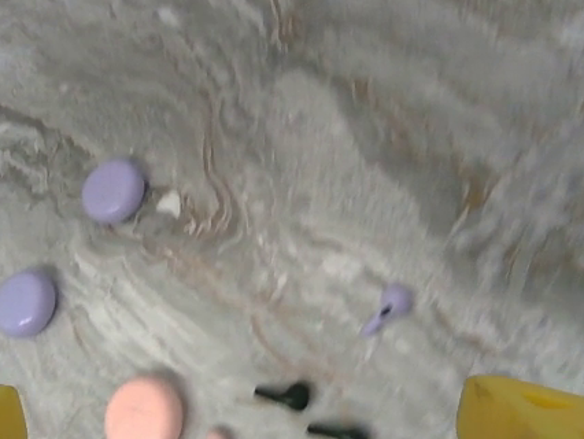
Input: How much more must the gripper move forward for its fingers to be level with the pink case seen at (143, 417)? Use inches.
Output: 6.2 in more.
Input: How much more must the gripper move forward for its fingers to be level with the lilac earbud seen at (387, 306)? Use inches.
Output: 6.5 in more.
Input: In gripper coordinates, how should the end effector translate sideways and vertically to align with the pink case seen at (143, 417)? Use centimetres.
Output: The in-plane displacement from the gripper axis to the pink case seen at (143, 417) amounts to 5.4 cm left and 17.2 cm down.
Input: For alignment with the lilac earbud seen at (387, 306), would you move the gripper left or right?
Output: It's right for the lilac earbud seen at (387, 306).
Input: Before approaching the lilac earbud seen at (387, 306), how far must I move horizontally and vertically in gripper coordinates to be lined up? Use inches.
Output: It's 3.2 in right and 3.9 in down in the gripper's frame.
